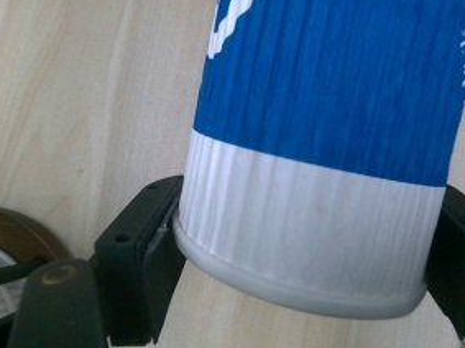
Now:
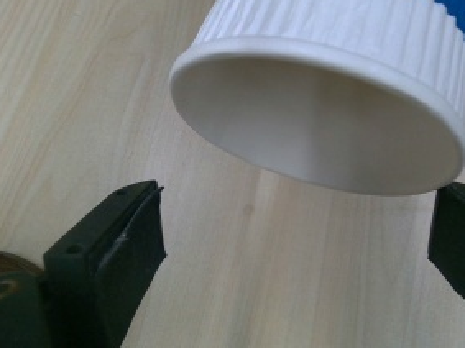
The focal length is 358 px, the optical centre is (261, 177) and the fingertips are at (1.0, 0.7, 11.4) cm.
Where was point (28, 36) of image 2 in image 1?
out of view
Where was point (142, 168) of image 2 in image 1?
[134, 118]
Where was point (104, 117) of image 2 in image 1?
[90, 62]
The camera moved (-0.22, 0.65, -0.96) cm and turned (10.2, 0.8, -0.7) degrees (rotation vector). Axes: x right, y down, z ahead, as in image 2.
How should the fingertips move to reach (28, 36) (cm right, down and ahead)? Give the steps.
Same point in image 1: out of view, so can't triangulate
Estimated depth ≈ 21.3 cm
Right of the camera ≈ -14.0 cm
Down from the camera ≈ -8.5 cm
From the fingertips = (right, down, depth) - fingertips = (-14.0, -8.5, 21.3) - (1.0, 0.7, 11.4) = (-15.0, -9.2, 9.9) cm
Would the fingertips close on that exact spot? no
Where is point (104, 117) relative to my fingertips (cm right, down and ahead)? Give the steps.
Same point in image 1: (90, 62)
Lens distortion: small
Corrected for the turn = (90, 62) rotated by (-10.2, -0.8, 0.7) degrees = (92, 127)
Parallax in x = 92 - 104 = -12 px
Pixels from centre = 92 - 261 = -169 px
Depth = (focal length · move right - pixels from centre · move ahead) / parallax = (358 · (-0.22) - (-169) · (-0.96)) / (-12) = (-78.76 - 162.24) / (-12) = -241 / (-12) = 20.1 cm
Right of the camera = (x - centre x) · depth / focal length = (104 - 261) · 20.1 / 358 = -8.8 cm
Down from the camera = (y - centre y) · depth / focal length = (117 - 177) · 20.1 / 358 = -3.4 cm
From the fingertips = (right, down, depth) - fingertips = (-8.8, -3.4, 20.1) - (1.0, 0.7, 11.4) = (-9.8, -4.1, 8.7) cm
Would the fingertips close on that exact spot? no
